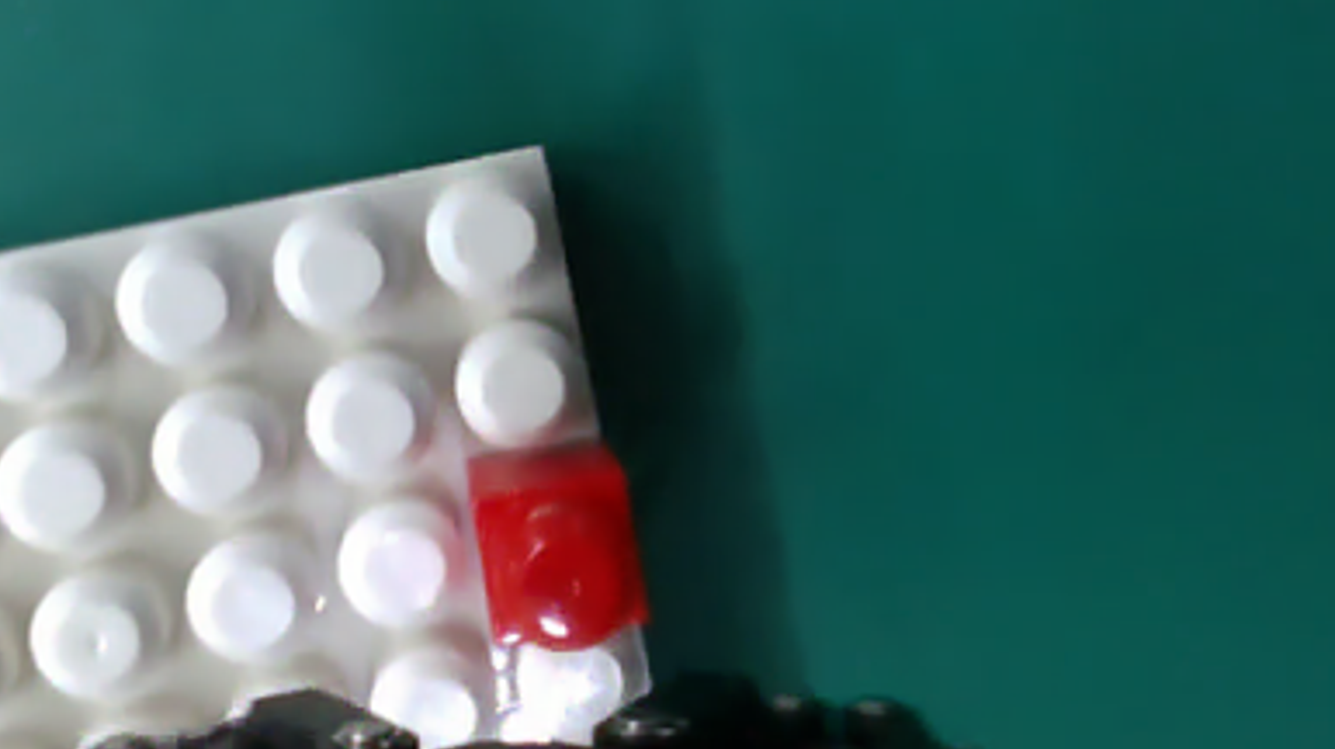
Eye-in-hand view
(1) Quick one: is the brick under 20 mm wide?
Solution: no
